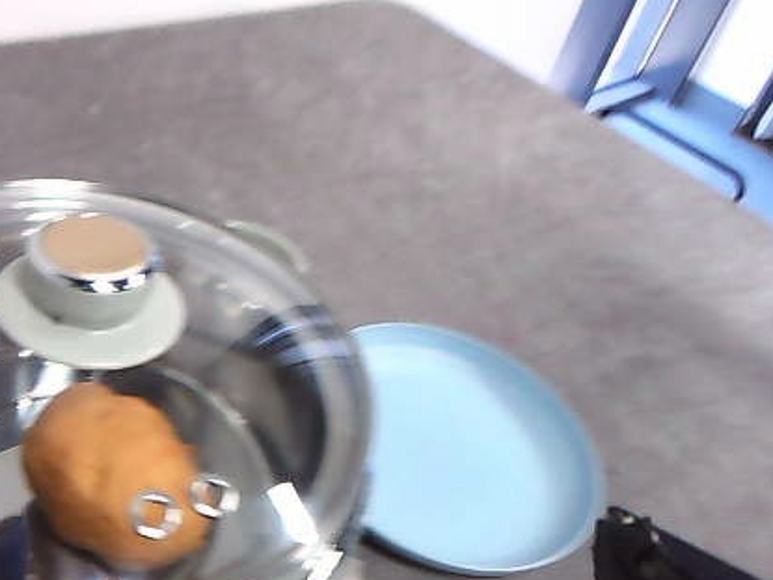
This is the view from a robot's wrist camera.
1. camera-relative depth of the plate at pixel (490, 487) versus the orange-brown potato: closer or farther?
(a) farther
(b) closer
a
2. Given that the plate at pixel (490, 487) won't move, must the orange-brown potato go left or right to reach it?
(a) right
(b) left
a
